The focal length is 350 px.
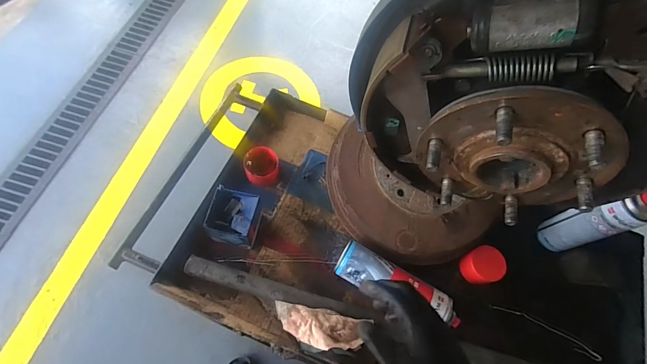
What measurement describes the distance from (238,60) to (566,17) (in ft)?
6.743

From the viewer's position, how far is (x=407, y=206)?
60.4 cm

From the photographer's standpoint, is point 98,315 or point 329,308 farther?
point 98,315

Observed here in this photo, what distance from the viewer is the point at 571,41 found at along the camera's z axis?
24.7 centimetres

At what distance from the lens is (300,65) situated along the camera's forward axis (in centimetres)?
218.3

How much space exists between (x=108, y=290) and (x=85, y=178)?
57.4 cm

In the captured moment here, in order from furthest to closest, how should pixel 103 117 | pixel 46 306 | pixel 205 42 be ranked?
1. pixel 205 42
2. pixel 103 117
3. pixel 46 306

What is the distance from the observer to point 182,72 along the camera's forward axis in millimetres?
2037

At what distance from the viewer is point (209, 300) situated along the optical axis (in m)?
0.593

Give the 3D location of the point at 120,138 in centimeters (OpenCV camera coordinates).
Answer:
(-103.7, -22.1, 178.1)

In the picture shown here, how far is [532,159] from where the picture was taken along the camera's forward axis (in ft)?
0.975

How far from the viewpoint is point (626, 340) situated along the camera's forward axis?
636 millimetres

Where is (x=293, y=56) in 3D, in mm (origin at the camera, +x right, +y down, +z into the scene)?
(-189, -794, 2206)

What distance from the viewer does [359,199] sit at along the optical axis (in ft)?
2.009

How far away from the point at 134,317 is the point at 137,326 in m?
0.038

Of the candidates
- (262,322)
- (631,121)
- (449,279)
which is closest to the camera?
(631,121)

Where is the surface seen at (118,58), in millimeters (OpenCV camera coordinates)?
(-1206, -728, 2059)

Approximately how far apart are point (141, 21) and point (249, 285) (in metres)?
2.333

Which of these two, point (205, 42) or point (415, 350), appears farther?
point (205, 42)

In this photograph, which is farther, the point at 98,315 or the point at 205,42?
the point at 205,42

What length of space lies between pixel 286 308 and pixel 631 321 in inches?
25.13

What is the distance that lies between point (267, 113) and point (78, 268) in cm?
115.4

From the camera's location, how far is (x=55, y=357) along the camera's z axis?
1266mm
